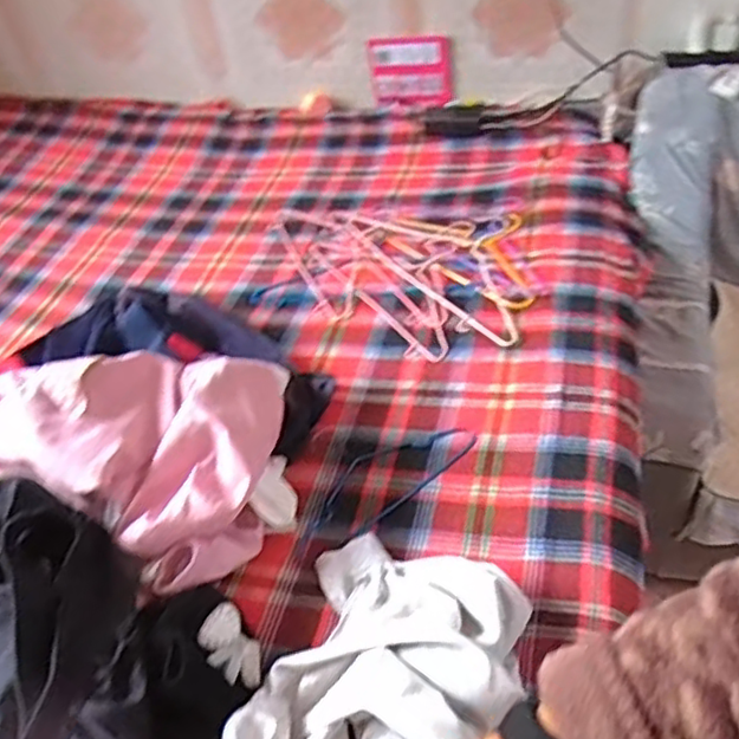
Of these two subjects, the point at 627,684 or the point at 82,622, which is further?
the point at 82,622

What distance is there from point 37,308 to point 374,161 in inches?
27.87

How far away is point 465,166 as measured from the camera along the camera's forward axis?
1.46 m

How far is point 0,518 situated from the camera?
805 millimetres

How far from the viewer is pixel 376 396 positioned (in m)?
1.06

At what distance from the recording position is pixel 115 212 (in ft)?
5.02

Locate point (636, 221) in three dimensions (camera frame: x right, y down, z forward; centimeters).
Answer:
(47.6, -26.3, 129.8)

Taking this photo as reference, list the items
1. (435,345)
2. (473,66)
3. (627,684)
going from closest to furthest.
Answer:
1. (627,684)
2. (435,345)
3. (473,66)

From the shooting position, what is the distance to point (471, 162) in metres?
1.46

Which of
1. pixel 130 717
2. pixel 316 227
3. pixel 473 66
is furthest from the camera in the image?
pixel 473 66

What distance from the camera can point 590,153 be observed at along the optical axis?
1416 mm

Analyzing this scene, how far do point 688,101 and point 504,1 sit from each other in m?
0.43

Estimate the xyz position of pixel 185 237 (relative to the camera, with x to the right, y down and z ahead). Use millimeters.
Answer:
(-353, -254, 1422)

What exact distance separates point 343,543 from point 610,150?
948 millimetres

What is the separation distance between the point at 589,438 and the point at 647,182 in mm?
601

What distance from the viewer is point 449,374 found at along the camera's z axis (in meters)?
1.07

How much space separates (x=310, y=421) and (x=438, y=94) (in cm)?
94.1

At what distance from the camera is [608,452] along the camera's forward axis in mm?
924

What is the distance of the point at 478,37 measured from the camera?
152.1 cm

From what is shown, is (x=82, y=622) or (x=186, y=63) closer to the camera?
(x=82, y=622)

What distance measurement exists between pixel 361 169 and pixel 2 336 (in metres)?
0.74

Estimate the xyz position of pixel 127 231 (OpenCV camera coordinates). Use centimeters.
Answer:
(-47.1, -26.9, 144.5)

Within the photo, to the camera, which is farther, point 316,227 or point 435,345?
point 316,227
